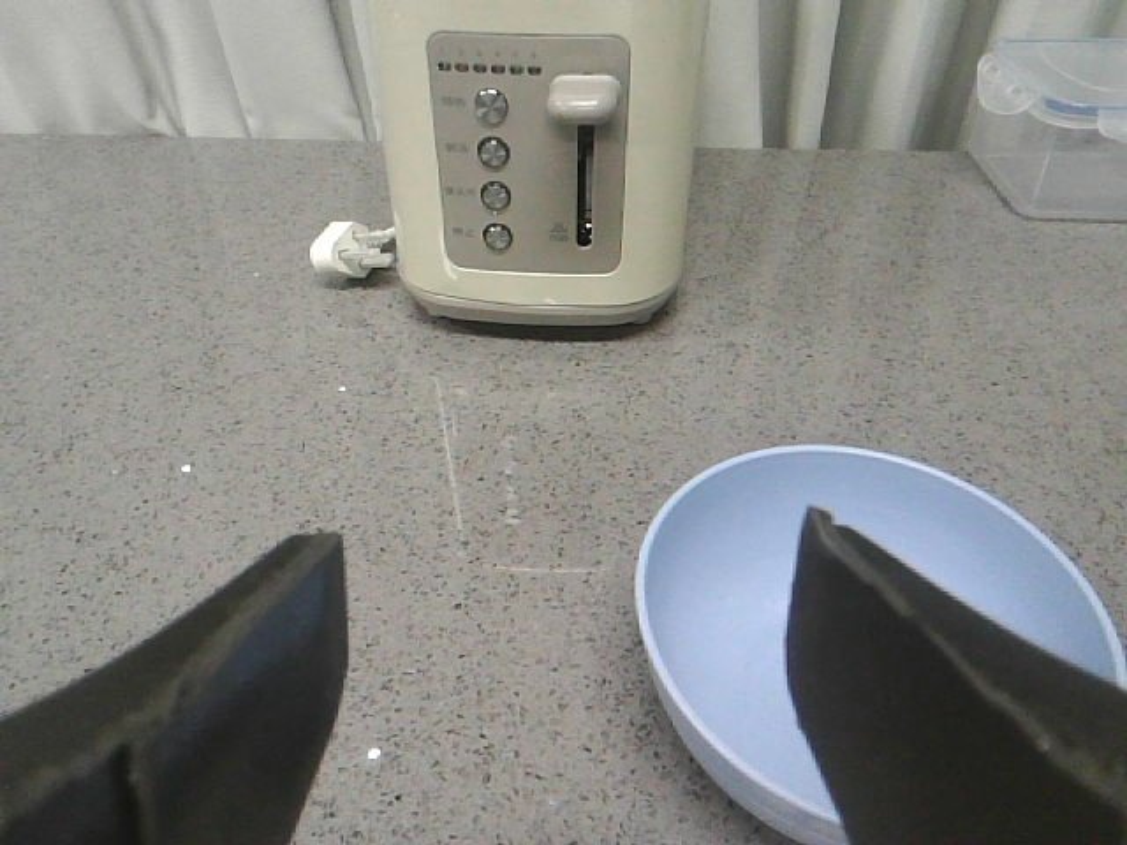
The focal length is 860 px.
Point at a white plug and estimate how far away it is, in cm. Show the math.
Pixel: (346, 250)
Edges: (351, 222), (351, 277)
Apparent size = 277 - 222 = 55 px
True size ≈ 3.0 cm
Depth = focal length × true size / apparent size = 860 × 3.0 / 55 = 46.9 cm
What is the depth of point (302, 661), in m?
0.093
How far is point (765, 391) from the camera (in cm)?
41.4
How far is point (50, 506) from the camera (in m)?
0.357
